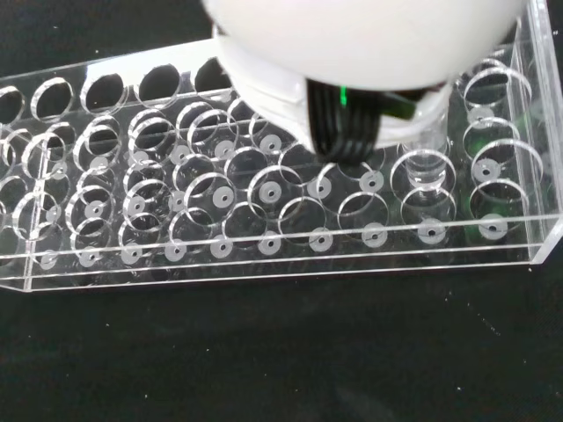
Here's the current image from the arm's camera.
> What's the as-the-crow-flies distance from the spot at (42,177) to the spot at (534,130) (millimetres)?
237mm or so.
> What depth would a depth sensor at the camera report for the spot at (99,389) (millimetres)?
Estimated at 247mm.
> What's the spatial distance between the spot at (29,177) and the spot at (412,174) (millimetres)?
Looks like 198mm.
> From the spot at (391,381), how far is the spot at (326,188) (millimetres)?
Close to 86mm.
> From this vantage point, how far off is the spot at (29,177) (millimetres)?
Maybe 288mm.
